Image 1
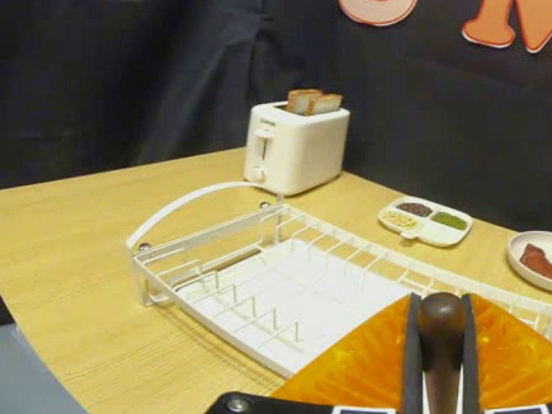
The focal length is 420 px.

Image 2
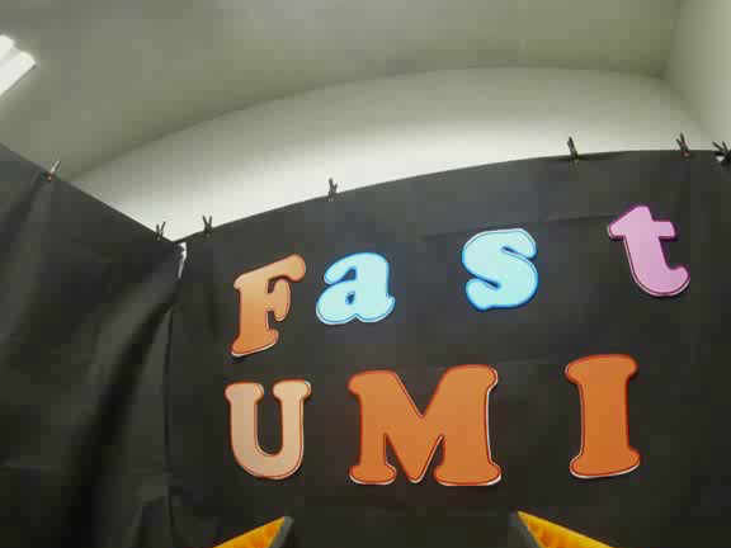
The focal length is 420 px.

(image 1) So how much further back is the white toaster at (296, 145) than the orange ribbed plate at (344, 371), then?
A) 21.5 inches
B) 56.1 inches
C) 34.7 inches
A
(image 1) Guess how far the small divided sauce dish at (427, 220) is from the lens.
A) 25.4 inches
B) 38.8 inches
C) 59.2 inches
A
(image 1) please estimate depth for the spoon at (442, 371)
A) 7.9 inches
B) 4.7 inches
B
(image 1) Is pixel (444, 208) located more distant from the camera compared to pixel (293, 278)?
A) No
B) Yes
B
